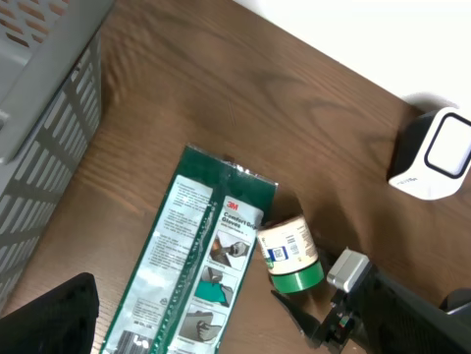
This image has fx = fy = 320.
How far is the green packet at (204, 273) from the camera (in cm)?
41.2
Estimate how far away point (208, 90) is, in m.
0.46
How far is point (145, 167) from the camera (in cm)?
42.0
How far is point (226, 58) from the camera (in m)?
0.47
